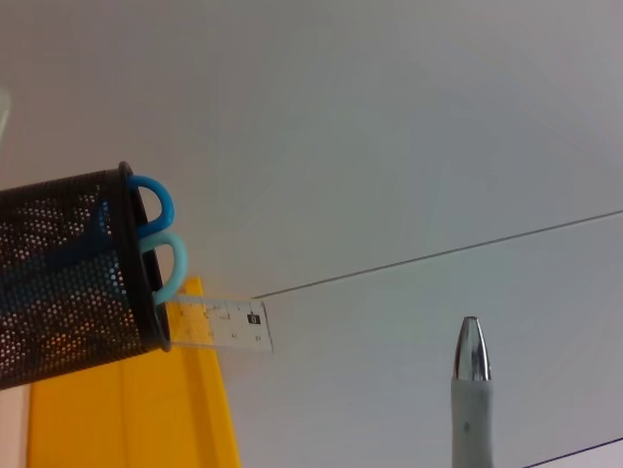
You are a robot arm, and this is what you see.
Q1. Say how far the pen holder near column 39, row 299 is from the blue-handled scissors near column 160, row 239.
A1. 48 mm

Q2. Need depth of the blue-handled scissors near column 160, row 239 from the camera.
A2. 253 mm

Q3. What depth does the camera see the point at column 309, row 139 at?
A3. 437 mm

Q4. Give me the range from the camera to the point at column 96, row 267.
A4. 243 mm

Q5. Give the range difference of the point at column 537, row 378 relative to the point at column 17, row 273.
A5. 463 mm

